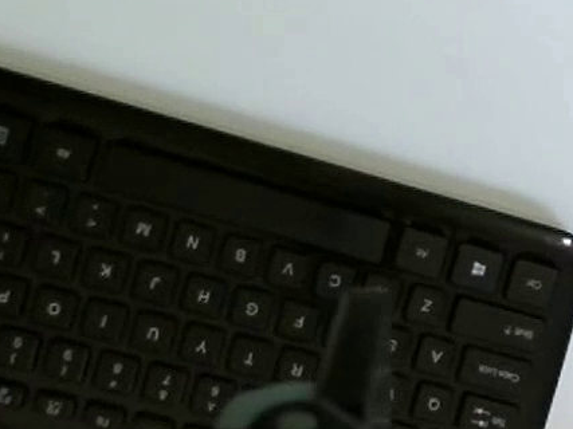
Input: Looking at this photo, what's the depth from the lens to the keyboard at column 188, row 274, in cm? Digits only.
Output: 39.9
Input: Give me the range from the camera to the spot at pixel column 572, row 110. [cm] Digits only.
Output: 39.2
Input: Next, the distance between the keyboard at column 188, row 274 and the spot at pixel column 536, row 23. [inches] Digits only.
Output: 6.7
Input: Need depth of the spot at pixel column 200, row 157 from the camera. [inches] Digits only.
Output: 15.6
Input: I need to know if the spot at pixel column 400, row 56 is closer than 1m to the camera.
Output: yes
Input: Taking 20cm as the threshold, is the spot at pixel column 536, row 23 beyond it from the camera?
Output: yes
